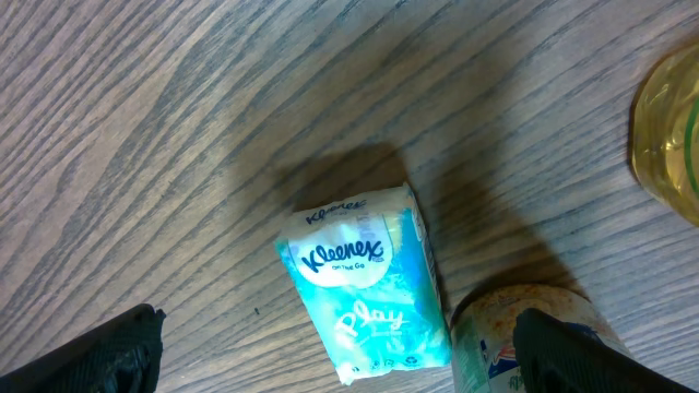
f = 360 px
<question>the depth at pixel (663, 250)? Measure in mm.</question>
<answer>The z-distance from the camera to pixel (663, 250) is 139 millimeters.</answer>
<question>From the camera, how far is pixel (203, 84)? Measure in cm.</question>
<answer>Pixel (203, 84) appears at a camera distance of 13.5 centimeters.</answer>
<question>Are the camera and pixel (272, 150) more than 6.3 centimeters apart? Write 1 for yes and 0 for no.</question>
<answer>1</answer>
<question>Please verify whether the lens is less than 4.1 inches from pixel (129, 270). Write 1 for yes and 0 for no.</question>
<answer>0</answer>
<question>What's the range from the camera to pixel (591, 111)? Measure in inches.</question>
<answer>Pixel (591, 111) sits 4.8 inches from the camera.</answer>
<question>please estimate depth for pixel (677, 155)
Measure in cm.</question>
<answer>Pixel (677, 155) lies at roughly 10.5 centimeters from the camera.</answer>
